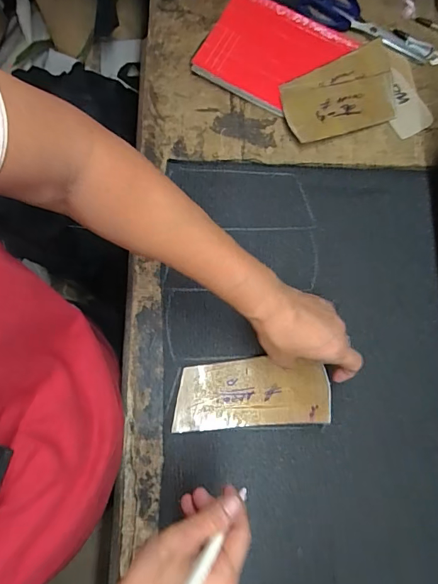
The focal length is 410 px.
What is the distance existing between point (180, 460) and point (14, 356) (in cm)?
25.0

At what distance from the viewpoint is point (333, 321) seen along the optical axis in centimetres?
37.0

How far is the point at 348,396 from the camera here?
45.2cm

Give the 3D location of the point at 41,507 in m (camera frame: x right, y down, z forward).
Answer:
(-0.118, 0.143, 0.273)

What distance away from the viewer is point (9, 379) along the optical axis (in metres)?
0.235

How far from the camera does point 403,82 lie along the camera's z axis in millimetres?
549

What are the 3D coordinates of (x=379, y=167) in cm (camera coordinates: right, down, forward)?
(20.4, -15.9, 52.4)

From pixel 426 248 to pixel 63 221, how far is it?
588mm

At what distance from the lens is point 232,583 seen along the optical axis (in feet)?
0.905

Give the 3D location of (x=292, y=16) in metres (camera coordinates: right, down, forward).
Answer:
(0.099, -0.369, 0.551)

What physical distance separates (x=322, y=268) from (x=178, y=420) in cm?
23.8

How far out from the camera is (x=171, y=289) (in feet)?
1.554

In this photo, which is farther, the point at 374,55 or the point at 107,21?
the point at 107,21

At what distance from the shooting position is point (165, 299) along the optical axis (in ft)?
1.546

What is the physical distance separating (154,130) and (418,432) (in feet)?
1.557

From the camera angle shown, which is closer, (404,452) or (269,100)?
(404,452)

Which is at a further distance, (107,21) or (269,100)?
(107,21)

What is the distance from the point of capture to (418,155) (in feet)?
1.732

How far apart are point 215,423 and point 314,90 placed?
0.431 m

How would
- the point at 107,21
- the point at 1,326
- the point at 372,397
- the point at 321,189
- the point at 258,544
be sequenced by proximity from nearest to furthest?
1. the point at 1,326
2. the point at 258,544
3. the point at 372,397
4. the point at 321,189
5. the point at 107,21

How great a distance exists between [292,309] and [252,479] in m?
0.198

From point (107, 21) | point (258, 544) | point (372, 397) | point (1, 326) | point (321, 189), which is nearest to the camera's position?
point (1, 326)

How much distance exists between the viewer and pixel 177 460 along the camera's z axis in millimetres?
430
